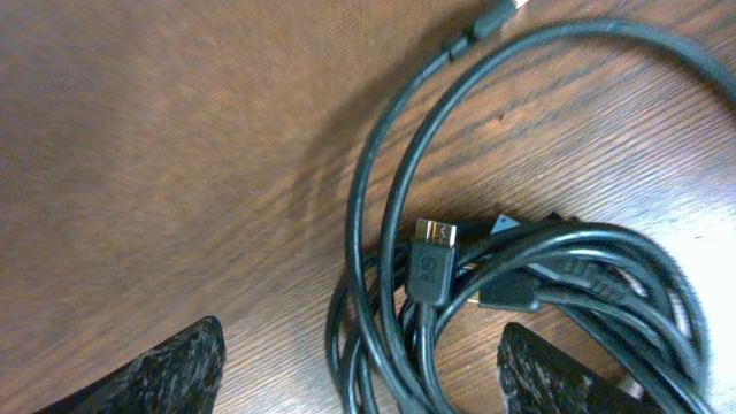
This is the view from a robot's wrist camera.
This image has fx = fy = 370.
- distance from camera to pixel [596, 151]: 141 millimeters
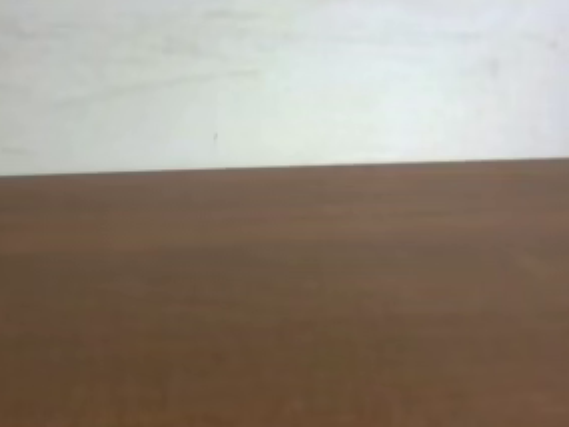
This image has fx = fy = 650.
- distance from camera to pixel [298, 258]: 494 millimeters
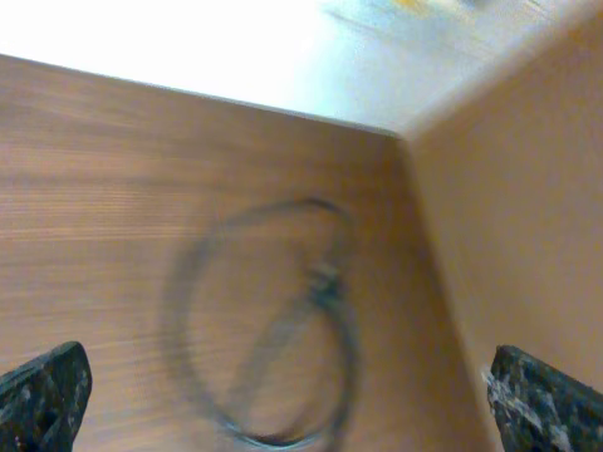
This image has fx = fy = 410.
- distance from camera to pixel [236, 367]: 312 millimeters
